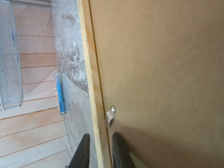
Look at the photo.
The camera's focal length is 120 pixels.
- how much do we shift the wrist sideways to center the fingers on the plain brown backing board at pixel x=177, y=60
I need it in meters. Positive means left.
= -0.033
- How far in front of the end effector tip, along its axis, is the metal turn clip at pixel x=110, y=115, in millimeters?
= 11
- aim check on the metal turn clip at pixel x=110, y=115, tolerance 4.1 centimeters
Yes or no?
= yes
